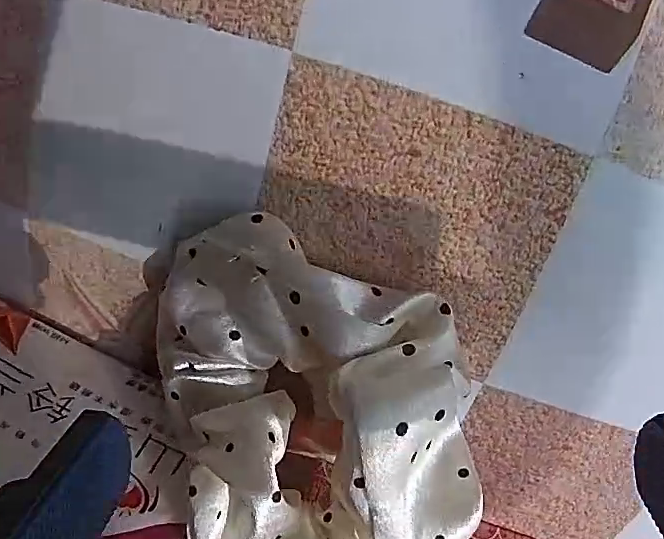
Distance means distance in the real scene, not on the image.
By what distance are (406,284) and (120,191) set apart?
2.93 inches

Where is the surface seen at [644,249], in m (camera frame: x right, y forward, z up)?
(0.068, 0.122, 0.004)

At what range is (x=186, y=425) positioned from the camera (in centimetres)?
14.4

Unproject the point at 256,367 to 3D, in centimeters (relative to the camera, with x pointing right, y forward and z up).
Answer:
(-1.7, 13.7, -2.2)

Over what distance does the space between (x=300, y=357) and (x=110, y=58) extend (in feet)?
0.27

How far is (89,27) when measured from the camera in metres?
0.13

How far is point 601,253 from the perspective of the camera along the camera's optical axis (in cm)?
12.5

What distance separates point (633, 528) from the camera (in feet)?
0.54

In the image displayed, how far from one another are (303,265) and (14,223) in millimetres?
96

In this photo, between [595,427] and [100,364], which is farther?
[100,364]

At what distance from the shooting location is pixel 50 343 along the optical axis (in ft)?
0.56

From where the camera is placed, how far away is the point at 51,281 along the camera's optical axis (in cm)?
17.1

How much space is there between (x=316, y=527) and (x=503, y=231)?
2.99 inches

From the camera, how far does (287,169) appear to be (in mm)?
134

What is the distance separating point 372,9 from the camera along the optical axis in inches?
4.43

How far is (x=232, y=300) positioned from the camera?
13.6 cm

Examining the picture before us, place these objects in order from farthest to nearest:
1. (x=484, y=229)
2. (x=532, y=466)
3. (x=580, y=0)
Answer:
(x=532, y=466) → (x=484, y=229) → (x=580, y=0)

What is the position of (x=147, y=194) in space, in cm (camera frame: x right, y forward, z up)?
(-4.6, 14.7, 1.8)

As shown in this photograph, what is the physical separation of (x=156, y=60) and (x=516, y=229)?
0.09m

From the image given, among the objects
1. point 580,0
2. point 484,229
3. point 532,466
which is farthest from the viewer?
point 532,466

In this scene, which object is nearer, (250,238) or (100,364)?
(250,238)

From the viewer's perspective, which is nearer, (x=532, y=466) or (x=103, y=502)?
(x=103, y=502)

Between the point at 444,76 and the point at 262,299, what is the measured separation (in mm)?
59
